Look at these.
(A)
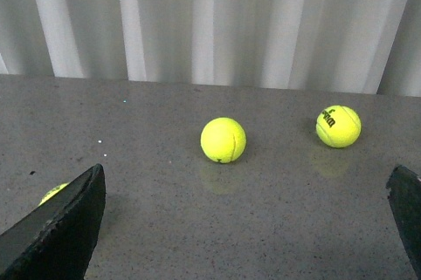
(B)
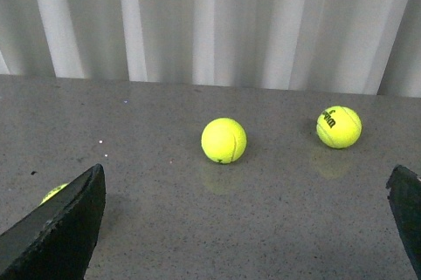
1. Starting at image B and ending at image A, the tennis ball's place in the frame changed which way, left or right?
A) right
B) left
A) right
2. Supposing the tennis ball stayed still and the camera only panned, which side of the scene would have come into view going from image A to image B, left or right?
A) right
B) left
A) right
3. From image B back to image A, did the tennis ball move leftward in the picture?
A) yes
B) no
B) no
